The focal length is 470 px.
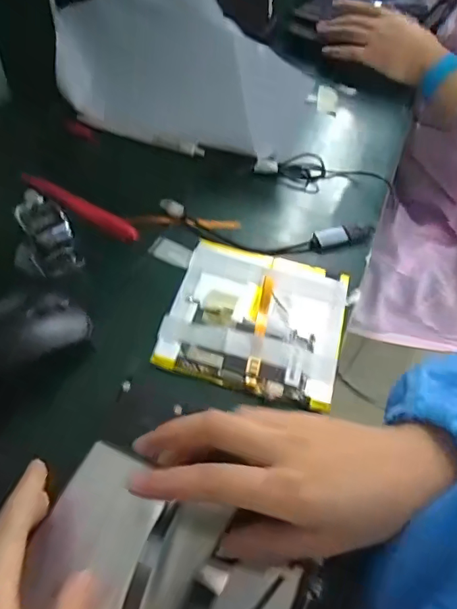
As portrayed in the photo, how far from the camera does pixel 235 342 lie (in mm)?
338

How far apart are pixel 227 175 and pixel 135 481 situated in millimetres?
324

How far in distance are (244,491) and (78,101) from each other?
0.425m

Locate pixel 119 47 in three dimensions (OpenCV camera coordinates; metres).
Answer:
(-0.104, -0.245, 0.445)

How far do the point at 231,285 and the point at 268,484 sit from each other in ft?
0.615

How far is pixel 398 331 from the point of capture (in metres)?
0.846

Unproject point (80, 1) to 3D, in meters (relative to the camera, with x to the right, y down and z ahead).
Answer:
(-0.137, -0.280, 0.432)

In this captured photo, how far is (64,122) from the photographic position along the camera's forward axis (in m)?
0.473

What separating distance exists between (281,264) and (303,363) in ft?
0.311

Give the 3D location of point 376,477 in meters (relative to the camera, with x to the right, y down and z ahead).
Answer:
(0.071, 0.083, 0.223)

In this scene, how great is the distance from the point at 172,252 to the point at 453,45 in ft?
1.757

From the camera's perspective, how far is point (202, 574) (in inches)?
8.71

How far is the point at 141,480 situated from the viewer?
0.225m

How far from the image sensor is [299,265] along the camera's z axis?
389 millimetres

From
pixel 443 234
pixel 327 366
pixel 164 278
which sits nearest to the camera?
pixel 327 366

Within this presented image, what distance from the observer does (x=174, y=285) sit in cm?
37.9

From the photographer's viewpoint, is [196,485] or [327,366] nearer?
[196,485]

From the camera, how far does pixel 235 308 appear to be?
0.359 meters

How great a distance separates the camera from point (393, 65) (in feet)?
1.863

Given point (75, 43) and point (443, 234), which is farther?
point (443, 234)

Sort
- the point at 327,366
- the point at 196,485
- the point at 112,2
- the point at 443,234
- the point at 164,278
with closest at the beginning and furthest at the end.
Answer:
the point at 196,485 < the point at 327,366 < the point at 164,278 < the point at 112,2 < the point at 443,234

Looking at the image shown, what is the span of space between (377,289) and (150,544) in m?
0.587
